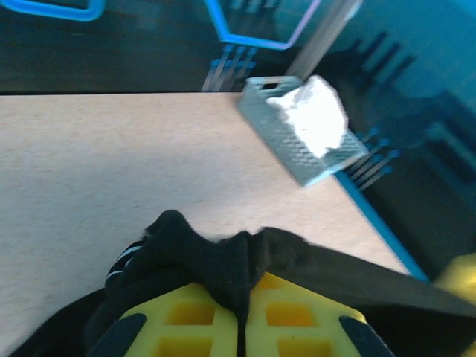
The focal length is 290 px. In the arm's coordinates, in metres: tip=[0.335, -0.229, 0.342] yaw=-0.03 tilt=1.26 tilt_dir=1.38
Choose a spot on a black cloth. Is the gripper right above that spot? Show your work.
Black cloth: pixel (216, 253)
Going straight down, the gripper lands at: (241, 284)
Gap right in the picture ≈ -0.015 m
Gap up in the picture ≈ 0.002 m
Picture right, in the arm's axes = (cos(yaw), sin(yaw)) = (cos(-0.03), sin(-0.03)) = (1.000, -0.030)
Picture up, in the arm's axes = (-sin(yaw), cos(yaw)) = (0.030, 1.000)
Move = gap right * picture right + gap up * picture up = -0.015 * (1.000, -0.030) + 0.002 * (0.030, 1.000) = (-0.015, 0.002) m
New position = tip + move = (0.335, -0.229) + (-0.015, 0.002) = (0.320, -0.227) m
Length of the move = sqrt((-0.015)^2 + 0.002^2) = 0.015 m
Lined up (within 0.02 m)? 0.015 < 0.02, so yes
